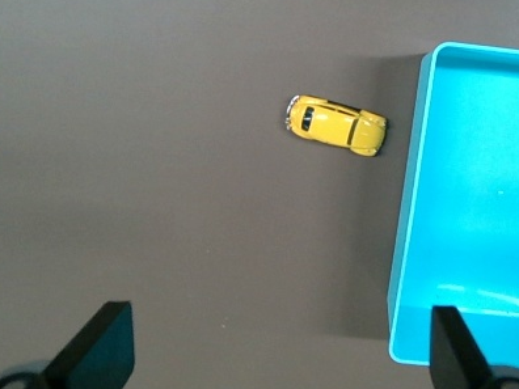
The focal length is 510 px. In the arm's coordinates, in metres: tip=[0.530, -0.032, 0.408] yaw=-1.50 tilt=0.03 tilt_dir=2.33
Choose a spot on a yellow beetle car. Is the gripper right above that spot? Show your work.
Yellow beetle car: pixel (326, 122)
Going straight down, the gripper lands at: (314, 139)
Error right in the image ≈ 0.013 m
Error up in the image ≈ 0.019 m
Image right, in the arm's axes = (cos(yaw), sin(yaw)) = (cos(-1.50), sin(-1.50)) = (0.071, -0.997)
Image up, in the arm's axes = (-sin(yaw), cos(yaw)) = (0.997, 0.071)
Move = error right * image right + error up * image up = 0.013 * (0.071, -0.997) + 0.019 * (0.997, 0.071) = (0.020, -0.012) m
Target = tip + move = (0.530, -0.032) + (0.020, -0.012) = (0.550, -0.044) m
Distance to move = sqrt(0.020^2 + (-0.012)^2) = 0.023 m
Lined up (within 0.02 m)? 0.023 >= 0.02, so no
